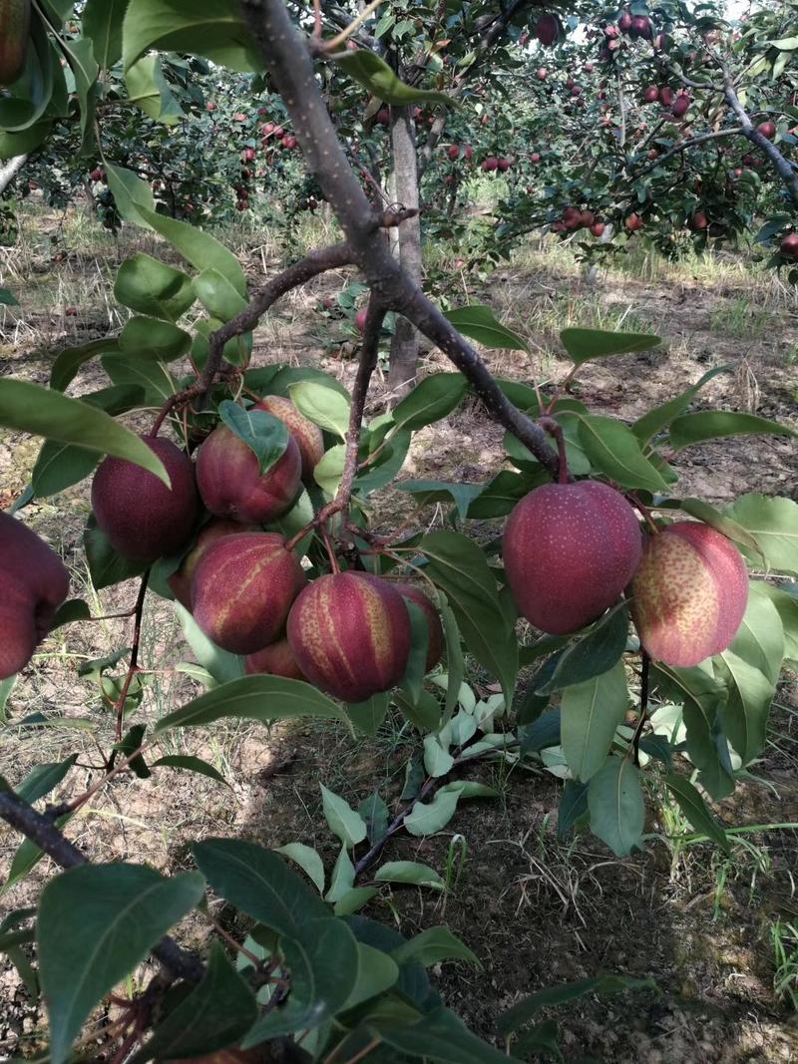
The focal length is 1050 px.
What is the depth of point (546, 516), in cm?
56.0
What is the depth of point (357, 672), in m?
0.575
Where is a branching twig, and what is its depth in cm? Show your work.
Location: (353, 423)
Edges: (291, 548), (381, 307)
Apparent size = √((381 − 291)² + (548 − 307)²) = 257 px
Real size ≈ 13.1 cm
Depth = focal length × real size ÷ apparent size = 1050 × 13.1 ÷ 257 = 53.5 cm
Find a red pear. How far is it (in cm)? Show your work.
Location: (570, 553)
Edges: (539, 628), (599, 483)
Apparent size = √((599 − 539)² + (628 − 483)²) = 157 px
Real size ≈ 8.4 cm
Depth = focal length × real size ÷ apparent size = 1050 × 8.4 ÷ 157 = 56.2 cm
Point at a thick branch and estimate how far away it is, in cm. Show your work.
Location: (270, 298)
Edges: (201, 379), (345, 243)
Apparent size = √((345 − 201)² + (379 − 243)²) = 198 px
Real size ≈ 9.7 cm
Depth = focal length × real size ÷ apparent size = 1050 × 9.7 ÷ 198 = 51.4 cm
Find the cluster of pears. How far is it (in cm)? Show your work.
Location: (260, 561)
Edges: (105, 460), (401, 677)
Apparent size = √((401 − 105)² + (677 − 460)²) = 367 px
Real size ≈ 20.5 cm
Depth = focal length × real size ÷ apparent size = 1050 × 20.5 ÷ 367 = 58.7 cm
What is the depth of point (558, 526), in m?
0.553
